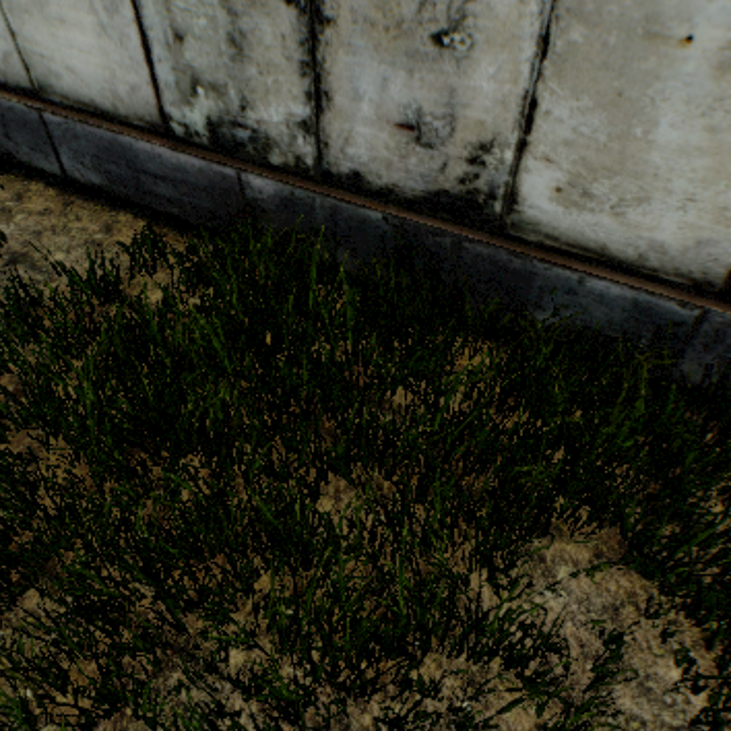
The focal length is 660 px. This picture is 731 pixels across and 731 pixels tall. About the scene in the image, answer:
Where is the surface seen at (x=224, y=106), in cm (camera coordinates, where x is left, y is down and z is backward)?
(92, -163, -437)

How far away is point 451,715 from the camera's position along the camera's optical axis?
123 inches

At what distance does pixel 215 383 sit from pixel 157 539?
1.09 meters

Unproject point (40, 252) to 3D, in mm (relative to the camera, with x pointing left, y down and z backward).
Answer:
(2429, -821, -4869)

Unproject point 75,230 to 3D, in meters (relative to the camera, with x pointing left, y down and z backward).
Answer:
(2.43, -1.11, -5.49)

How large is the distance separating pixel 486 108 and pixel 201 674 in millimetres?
3241

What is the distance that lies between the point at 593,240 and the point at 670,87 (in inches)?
34.4

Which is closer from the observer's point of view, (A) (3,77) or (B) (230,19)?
(B) (230,19)

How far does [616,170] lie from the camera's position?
3.53 m

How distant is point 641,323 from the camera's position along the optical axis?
4.05m

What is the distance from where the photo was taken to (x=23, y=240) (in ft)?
17.8

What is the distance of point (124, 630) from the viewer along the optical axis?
3.36m

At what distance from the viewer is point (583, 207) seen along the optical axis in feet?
12.3

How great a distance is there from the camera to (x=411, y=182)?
4.13m

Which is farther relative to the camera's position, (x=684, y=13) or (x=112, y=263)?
(x=112, y=263)

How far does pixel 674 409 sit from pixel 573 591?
1206mm

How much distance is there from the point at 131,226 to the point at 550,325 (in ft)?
11.4

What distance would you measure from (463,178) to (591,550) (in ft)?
7.30

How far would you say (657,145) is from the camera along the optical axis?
3.36m

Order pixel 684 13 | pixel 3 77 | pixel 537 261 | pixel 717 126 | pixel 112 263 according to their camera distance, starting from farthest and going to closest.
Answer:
pixel 3 77
pixel 112 263
pixel 537 261
pixel 717 126
pixel 684 13

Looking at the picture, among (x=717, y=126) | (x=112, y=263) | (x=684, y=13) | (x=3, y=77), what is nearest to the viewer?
(x=684, y=13)

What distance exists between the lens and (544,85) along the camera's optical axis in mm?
3404

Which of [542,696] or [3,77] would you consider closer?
[542,696]
